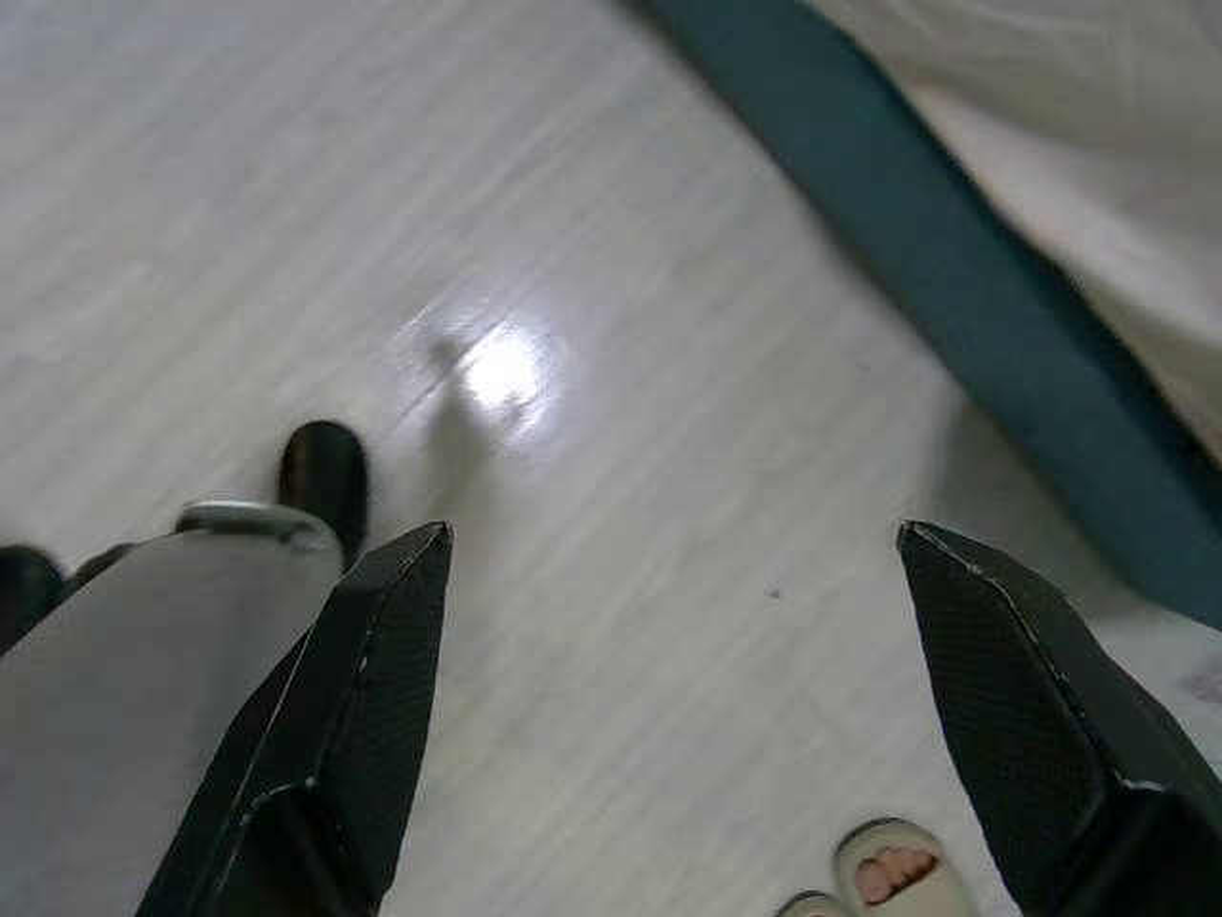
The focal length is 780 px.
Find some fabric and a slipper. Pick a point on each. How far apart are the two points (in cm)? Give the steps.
Fabric: pixel (1135, 113), depth ≈ 36.4 cm
Slipper: pixel (909, 858), depth ≈ 76.6 cm
Gap in the image plane ≈ 56.8 cm
Depth gap = 76.6 − 36.4 = 40.2 cm
Total distance = √(gap in the image plane² + depth gap²) = √(56.8² + 40.2²) = 69.6 cm
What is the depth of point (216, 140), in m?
0.595
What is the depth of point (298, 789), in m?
0.065
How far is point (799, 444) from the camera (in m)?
0.721
